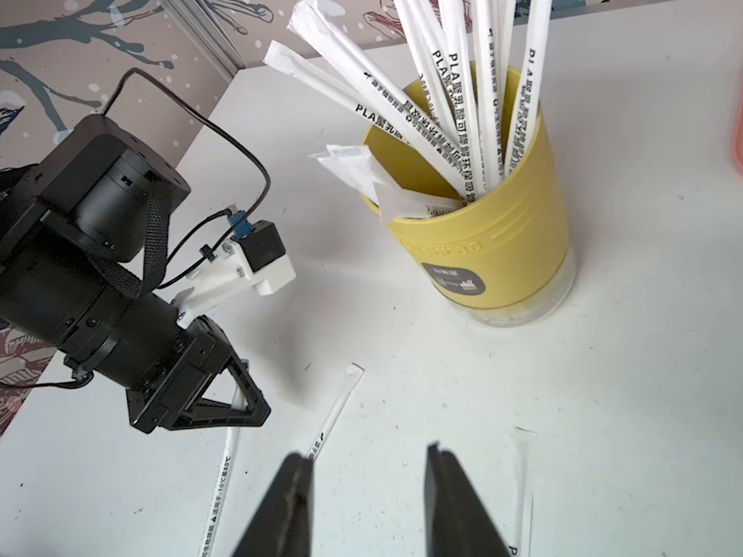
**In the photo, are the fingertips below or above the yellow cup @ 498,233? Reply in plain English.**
The fingertips appear below the yellow cup @ 498,233 in the photo.

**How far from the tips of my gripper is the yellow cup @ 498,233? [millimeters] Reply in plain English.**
Approximately 179 millimeters.

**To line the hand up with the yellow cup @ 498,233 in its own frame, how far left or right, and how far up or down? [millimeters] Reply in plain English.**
You'd move 73 millimeters to the right and 34 millimeters down.

